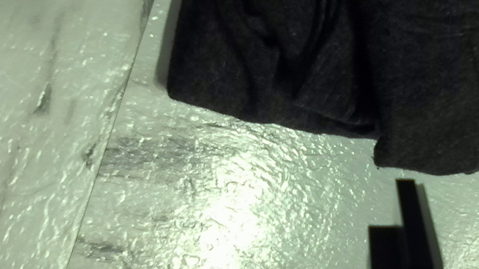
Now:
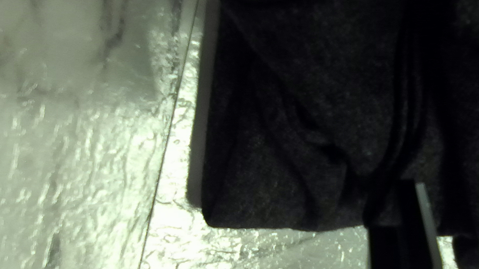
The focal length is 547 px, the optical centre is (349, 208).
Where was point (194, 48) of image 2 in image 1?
out of view
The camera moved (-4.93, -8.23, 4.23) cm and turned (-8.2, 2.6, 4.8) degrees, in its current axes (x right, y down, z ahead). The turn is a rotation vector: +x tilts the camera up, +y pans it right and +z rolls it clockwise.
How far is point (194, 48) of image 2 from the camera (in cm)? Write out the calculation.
Match in image 1: out of view, so can't triangulate
Depth by eye ≈ 18.0 cm
